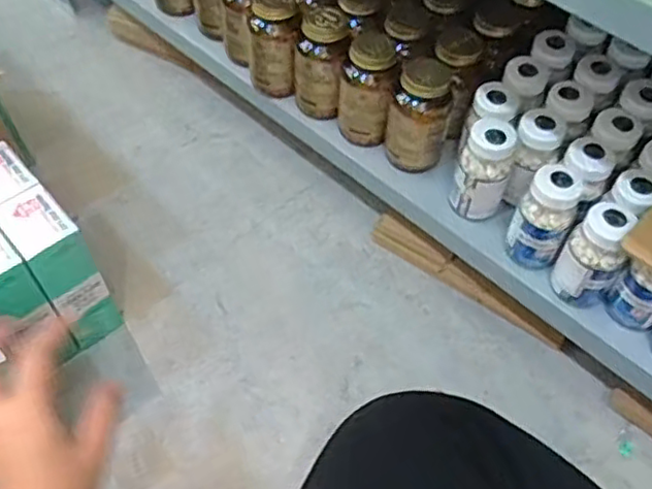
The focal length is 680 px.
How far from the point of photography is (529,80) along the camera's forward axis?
25.67 inches

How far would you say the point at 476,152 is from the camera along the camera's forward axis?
60.5 cm

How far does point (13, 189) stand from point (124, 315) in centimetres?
18.6

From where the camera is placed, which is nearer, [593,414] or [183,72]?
[593,414]

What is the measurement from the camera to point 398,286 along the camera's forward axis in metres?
0.77

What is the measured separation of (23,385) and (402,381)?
383 millimetres

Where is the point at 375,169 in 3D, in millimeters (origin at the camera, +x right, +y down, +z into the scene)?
(52, -79, 718)

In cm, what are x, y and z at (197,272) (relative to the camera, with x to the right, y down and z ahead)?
(-14.8, 3.3, 78.6)

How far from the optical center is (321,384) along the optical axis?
70.4cm

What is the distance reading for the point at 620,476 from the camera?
0.65 metres

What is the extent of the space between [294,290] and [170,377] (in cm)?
16.4

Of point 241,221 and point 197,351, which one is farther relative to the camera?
point 241,221

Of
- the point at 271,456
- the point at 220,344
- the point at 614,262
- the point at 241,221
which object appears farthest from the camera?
the point at 241,221

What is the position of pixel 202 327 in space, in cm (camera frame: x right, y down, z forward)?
(-13.4, 9.0, 74.3)

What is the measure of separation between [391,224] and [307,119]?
5.93 inches

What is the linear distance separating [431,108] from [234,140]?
0.34m

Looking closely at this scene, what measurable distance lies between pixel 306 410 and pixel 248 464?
0.256ft

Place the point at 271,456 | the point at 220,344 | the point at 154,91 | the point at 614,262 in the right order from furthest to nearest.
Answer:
the point at 154,91 → the point at 220,344 → the point at 271,456 → the point at 614,262

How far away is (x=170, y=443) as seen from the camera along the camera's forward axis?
668mm

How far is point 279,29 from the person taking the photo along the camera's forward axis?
2.315 feet

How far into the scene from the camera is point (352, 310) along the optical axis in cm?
75.5

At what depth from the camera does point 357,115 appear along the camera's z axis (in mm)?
689

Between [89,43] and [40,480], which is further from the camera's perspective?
[89,43]
